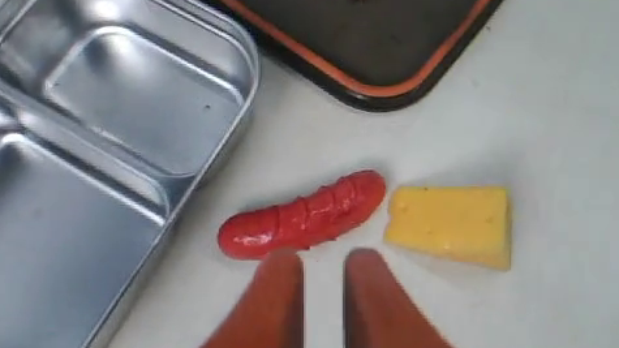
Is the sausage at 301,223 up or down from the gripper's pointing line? down
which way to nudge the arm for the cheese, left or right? right
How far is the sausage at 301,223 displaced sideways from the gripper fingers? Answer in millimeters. left by 9 mm
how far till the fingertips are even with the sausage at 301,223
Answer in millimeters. about 196 mm
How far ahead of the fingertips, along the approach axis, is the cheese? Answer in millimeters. about 191 mm
